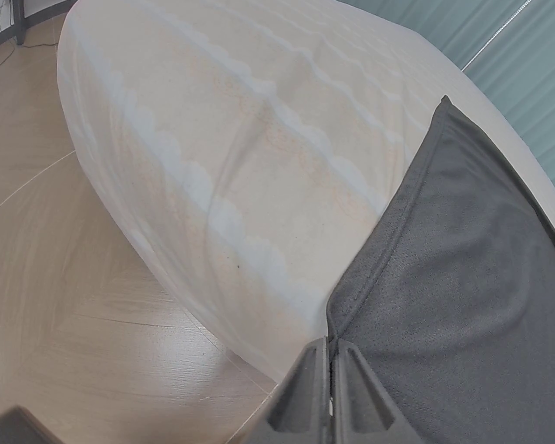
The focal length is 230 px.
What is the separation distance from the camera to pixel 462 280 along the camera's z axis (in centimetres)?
11.8

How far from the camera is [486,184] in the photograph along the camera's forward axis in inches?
7.70

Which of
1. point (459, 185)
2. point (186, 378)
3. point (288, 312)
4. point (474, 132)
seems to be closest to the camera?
point (288, 312)

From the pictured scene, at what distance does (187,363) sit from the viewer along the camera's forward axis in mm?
401

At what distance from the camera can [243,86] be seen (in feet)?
0.47

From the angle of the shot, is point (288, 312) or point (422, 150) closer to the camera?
point (288, 312)

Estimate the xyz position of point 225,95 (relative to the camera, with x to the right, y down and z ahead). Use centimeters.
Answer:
(-3.6, -8.0, 13.7)

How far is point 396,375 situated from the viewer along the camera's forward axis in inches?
3.40

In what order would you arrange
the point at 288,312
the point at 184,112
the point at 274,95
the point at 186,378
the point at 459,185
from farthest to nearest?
the point at 186,378 > the point at 459,185 > the point at 274,95 > the point at 184,112 > the point at 288,312

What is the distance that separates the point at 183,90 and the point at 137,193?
0.07m

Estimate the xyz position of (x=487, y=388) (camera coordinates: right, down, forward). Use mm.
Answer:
(129, 111, 83)

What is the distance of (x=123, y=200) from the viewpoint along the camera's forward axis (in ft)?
0.59

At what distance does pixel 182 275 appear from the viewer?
16.3 centimetres

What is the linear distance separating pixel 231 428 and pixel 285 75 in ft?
1.84

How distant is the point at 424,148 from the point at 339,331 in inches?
7.46

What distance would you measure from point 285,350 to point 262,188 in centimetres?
8.7

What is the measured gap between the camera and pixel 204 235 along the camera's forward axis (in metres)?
0.12

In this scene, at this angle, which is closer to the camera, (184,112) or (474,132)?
(184,112)

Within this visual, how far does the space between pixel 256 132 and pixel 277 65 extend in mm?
85

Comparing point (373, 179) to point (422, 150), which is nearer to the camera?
point (373, 179)

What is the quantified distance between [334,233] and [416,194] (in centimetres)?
8.3

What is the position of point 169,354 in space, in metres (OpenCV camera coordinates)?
(-0.225, 0.254, 0.400)

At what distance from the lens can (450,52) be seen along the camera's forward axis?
965mm
